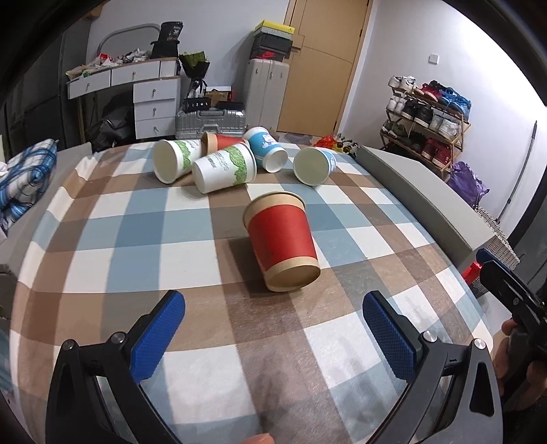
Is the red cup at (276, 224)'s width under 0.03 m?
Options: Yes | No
No
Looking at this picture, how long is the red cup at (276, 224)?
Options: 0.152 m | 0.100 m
0.100 m
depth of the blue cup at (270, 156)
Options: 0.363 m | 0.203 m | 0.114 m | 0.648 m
0.363 m
